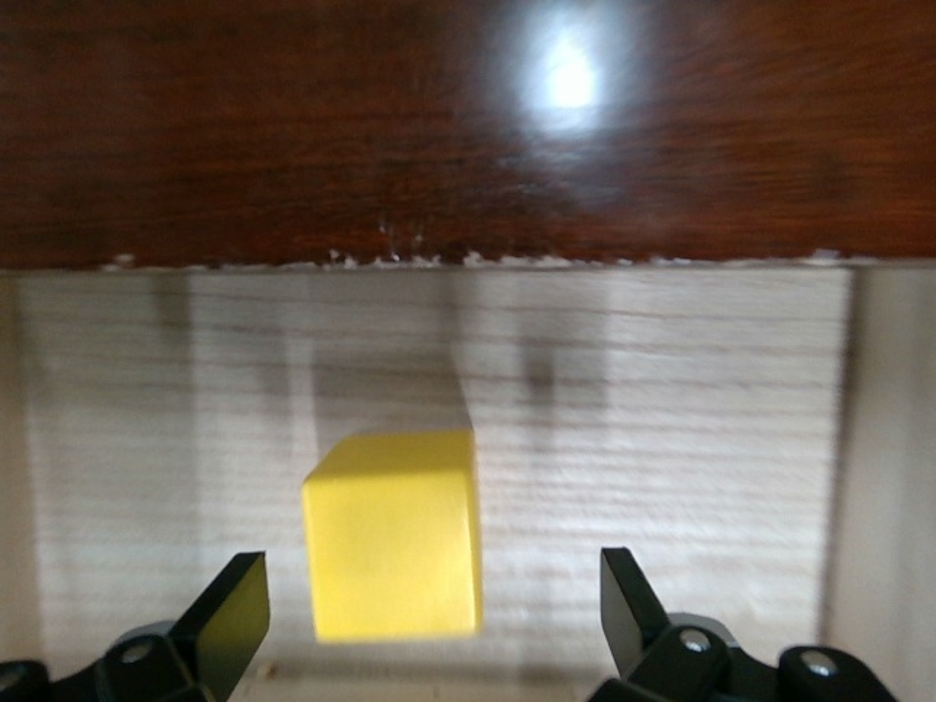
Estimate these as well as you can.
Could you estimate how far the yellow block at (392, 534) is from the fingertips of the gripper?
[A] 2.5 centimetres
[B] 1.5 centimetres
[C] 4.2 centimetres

A

